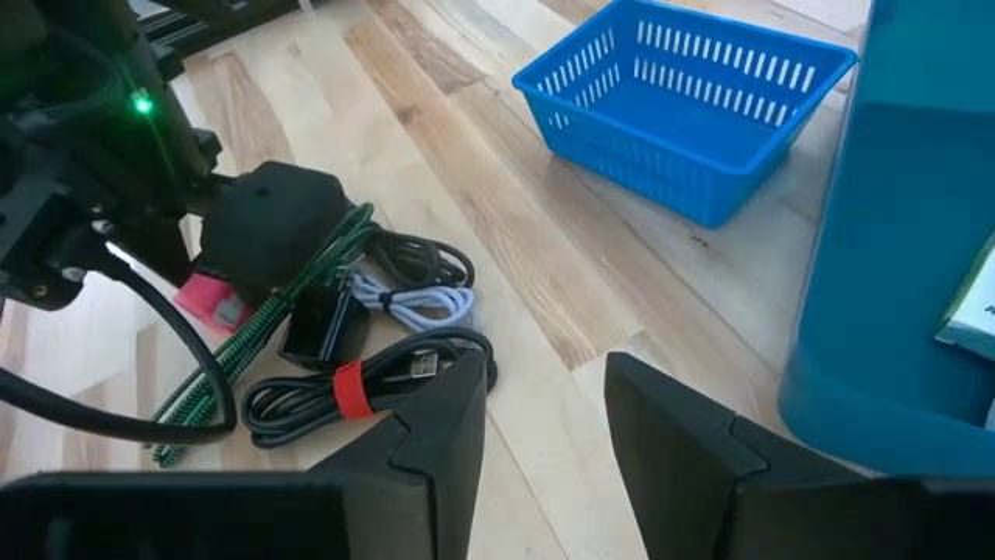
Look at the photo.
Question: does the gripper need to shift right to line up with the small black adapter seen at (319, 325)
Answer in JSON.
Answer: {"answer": false}

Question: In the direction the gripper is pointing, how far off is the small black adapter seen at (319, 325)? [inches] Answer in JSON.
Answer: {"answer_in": 5.5}

